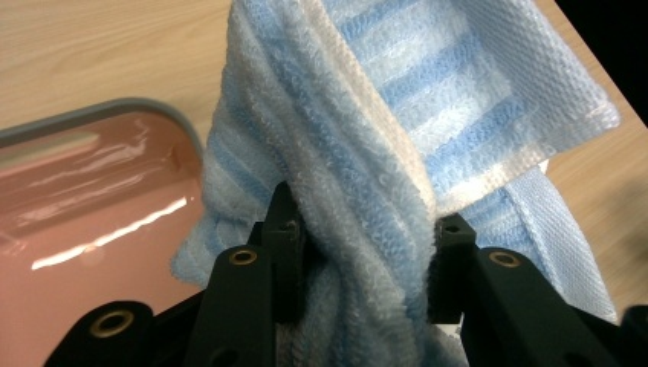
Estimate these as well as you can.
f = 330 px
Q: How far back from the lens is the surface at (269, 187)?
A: 4.3 inches
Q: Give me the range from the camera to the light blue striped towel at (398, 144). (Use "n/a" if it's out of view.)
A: 3.1 inches
